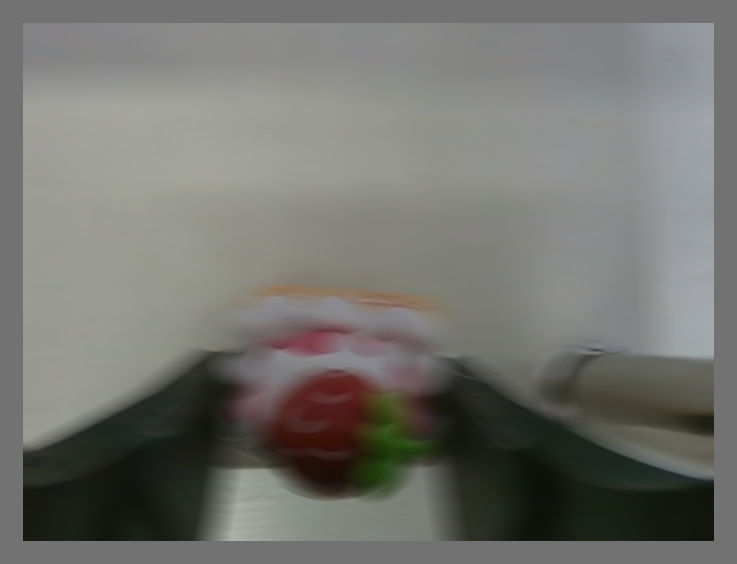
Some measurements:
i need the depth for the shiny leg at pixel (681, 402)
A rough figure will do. 11 centimeters
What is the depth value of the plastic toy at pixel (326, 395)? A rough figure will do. 11 centimeters
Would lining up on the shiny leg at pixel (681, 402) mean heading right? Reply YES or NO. YES
